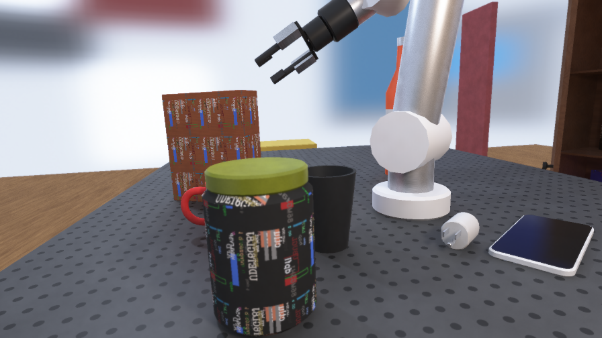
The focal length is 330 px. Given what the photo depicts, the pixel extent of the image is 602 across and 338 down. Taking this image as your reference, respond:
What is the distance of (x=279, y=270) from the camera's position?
0.23 metres

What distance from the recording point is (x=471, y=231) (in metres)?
0.37

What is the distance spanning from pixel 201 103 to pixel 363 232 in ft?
1.13

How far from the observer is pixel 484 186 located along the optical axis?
632 millimetres

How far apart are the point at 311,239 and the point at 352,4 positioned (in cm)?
51.3

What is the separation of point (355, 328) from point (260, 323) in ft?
0.24

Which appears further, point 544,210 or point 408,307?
point 544,210

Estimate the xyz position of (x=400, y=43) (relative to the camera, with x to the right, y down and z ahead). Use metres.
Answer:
(0.214, -0.268, 0.708)

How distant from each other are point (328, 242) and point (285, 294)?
14.2cm

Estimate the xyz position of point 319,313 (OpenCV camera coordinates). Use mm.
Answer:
(15, 119, 273)

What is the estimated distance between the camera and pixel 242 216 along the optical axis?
224mm

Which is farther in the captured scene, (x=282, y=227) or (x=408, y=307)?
(x=408, y=307)

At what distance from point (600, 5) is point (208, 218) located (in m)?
1.71

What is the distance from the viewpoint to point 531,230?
40.1 cm

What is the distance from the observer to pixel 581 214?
1.541 ft

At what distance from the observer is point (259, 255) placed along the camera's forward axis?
23.0 cm

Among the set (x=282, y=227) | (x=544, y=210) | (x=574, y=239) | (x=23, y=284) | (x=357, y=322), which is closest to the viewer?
(x=282, y=227)

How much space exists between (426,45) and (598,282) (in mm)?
314

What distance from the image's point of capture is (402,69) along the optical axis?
46.4 cm

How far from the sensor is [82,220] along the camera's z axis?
1.748 ft

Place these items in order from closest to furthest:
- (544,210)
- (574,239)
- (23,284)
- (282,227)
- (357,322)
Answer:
(282,227) < (357,322) < (23,284) < (574,239) < (544,210)

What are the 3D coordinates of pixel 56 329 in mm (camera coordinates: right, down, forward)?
(-196, 129, 266)

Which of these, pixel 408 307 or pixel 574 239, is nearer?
pixel 408 307
